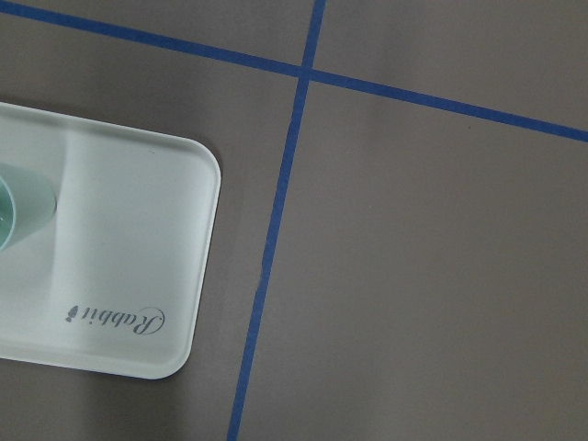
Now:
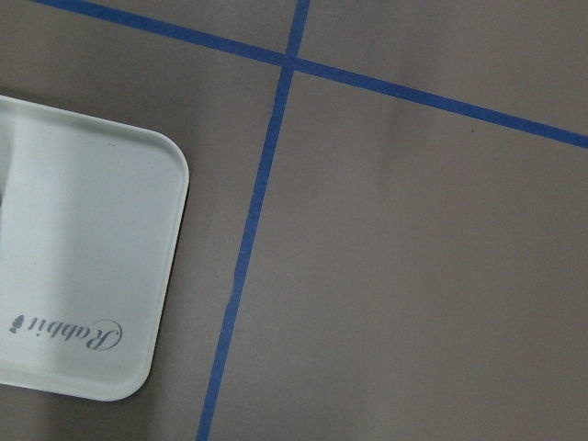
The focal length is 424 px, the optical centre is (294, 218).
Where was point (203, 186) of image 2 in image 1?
[232, 185]
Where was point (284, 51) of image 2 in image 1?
[300, 64]
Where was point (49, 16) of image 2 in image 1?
[94, 41]
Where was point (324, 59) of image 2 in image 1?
[336, 69]
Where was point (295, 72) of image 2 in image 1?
[310, 81]
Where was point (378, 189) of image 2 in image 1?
[386, 183]
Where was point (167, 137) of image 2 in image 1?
[200, 143]
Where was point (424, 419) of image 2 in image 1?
[435, 388]
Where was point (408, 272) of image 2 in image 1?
[416, 256]
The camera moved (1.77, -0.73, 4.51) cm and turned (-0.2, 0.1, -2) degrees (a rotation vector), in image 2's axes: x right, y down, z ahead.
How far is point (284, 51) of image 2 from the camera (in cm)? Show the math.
Match in image 1: (300, 64)
Lens distortion: small
With the camera's turn undone = (300, 64) rotated by (0.2, -0.1, 2) degrees = (305, 63)
Shift in x = 305 − 284 = 21 px
Pixels from centre = 305 − 294 = 11 px
Depth = (focal length × move right − pixels from centre × move ahead) / shift = (424 × 1.77 − 11 × 4.51) / 21 = (750.48 − 49.61) / 21 = 700.87 / 21 = 33.4 cm
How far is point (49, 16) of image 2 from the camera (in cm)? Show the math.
Match in image 1: (94, 41)
Lens distortion: small
With the camera's turn undone = (94, 41) rotated by (0.2, -0.1, 2) degrees = (99, 32)
Shift in x = 99 − 49 = 50 px
Pixels from centre = 99 − 294 = -195 px
Depth = (focal length × move right − pixels from centre × move ahead) / shift = (424 × 1.77 − (-195) × 4.51) / 50 = (750.48 − (-879.45)) / 50 = 1629.93 / 50 = 32.6 cm
